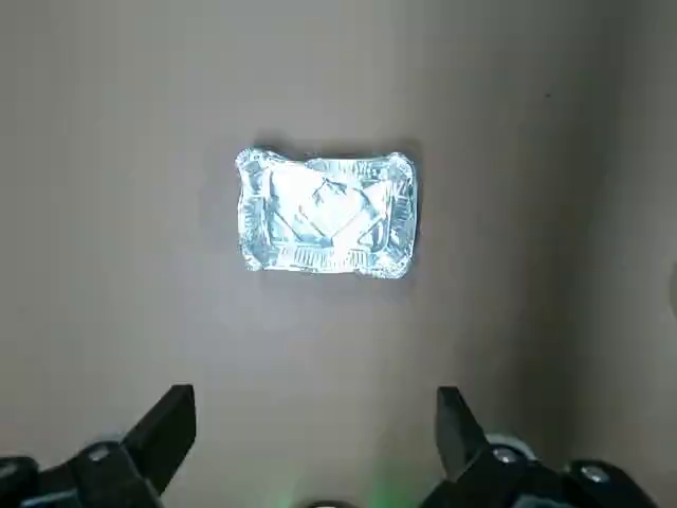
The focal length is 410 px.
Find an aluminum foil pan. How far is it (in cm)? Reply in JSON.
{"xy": [318, 216], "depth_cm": 54.7}
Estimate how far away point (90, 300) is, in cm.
61.0
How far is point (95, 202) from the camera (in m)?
0.577
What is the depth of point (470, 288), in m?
0.582
